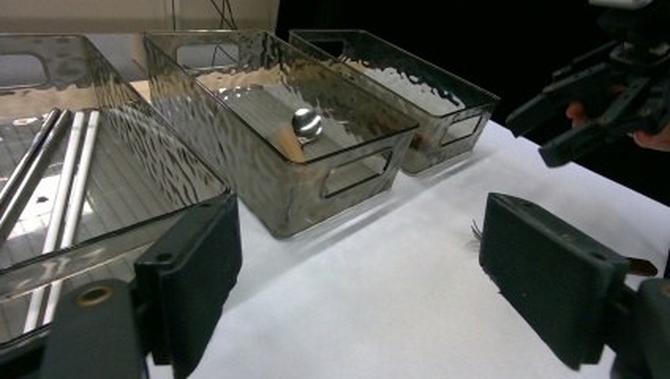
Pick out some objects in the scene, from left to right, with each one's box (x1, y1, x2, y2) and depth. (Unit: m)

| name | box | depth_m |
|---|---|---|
| transparent gray plastic bin | [0, 35, 234, 354] | 0.291 |
| metal chopstick | [0, 111, 71, 246] | 0.239 |
| metal chopstick | [0, 109, 62, 215] | 0.251 |
| transparent gray plastic bin | [144, 30, 417, 238] | 0.445 |
| transparent gray plastic bin | [289, 28, 499, 175] | 0.361 |

